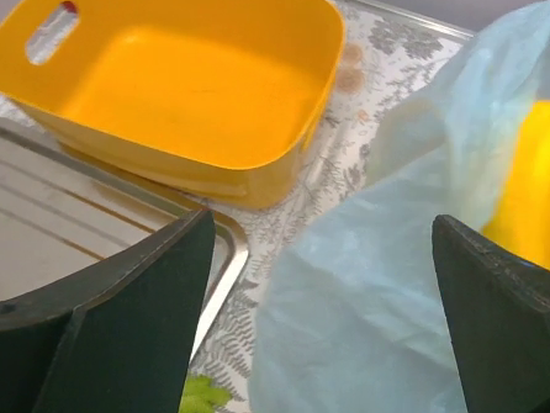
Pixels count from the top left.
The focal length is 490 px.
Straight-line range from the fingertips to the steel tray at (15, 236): 17.7 inches.
